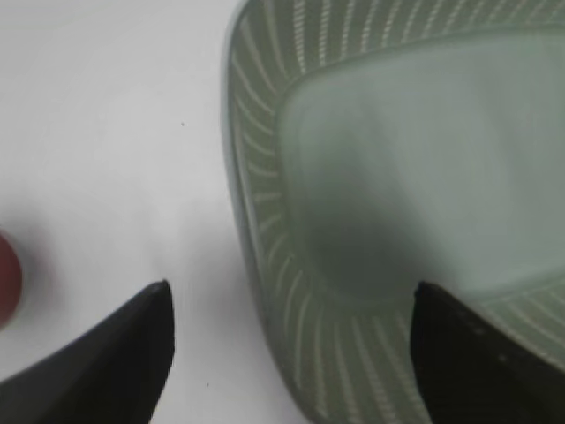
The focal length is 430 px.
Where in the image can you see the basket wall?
(264,265)

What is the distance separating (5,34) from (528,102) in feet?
0.878

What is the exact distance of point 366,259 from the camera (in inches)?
8.50

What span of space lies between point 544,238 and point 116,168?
0.217 metres

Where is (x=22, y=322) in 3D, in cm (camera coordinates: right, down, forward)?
(-13.1, 6.1, 21.9)

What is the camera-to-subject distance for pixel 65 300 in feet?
0.720

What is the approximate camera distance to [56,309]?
0.720 ft

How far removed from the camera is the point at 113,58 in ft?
0.737

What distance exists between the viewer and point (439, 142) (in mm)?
218

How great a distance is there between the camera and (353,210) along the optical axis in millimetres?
217

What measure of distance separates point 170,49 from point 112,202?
8.4 centimetres

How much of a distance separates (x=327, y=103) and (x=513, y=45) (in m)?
0.097

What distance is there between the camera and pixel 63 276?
22.0 cm

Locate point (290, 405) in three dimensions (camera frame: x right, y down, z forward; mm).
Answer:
(2, 102, 217)

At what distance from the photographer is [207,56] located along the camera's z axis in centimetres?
22.5
